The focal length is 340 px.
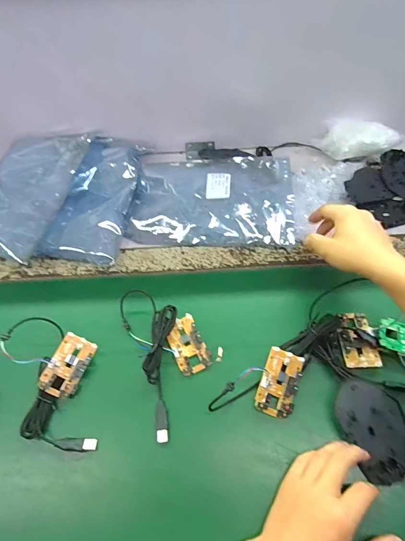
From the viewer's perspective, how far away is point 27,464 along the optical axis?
40.8 cm

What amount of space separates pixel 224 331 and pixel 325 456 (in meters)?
0.199

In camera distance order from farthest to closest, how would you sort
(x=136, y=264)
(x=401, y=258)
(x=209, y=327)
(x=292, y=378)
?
(x=136, y=264) > (x=209, y=327) > (x=292, y=378) > (x=401, y=258)

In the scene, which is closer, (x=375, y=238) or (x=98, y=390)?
(x=375, y=238)

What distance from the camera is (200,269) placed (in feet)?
1.765

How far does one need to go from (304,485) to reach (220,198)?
1.365ft

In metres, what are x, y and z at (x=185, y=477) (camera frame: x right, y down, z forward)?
(-0.020, 0.244, 0.399)

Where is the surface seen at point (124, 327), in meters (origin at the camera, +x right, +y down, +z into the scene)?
(-0.113, 0.082, 0.486)

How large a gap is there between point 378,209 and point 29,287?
1.975 feet

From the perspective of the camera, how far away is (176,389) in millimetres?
440

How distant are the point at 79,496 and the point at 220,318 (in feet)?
0.909

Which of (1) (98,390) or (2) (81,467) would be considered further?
(1) (98,390)

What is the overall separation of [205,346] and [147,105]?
0.661 m

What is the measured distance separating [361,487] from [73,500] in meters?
0.314

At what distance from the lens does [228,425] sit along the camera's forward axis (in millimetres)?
420

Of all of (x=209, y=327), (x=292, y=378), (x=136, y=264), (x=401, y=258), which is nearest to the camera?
(x=401, y=258)

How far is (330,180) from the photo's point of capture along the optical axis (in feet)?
2.009

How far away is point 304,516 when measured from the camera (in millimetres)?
327

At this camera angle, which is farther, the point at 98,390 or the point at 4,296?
the point at 4,296

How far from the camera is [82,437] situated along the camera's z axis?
0.413 m

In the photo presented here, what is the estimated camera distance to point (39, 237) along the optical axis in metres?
0.537

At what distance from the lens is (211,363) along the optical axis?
45.6 centimetres

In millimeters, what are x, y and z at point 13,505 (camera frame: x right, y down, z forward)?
(-217, 269, 387)
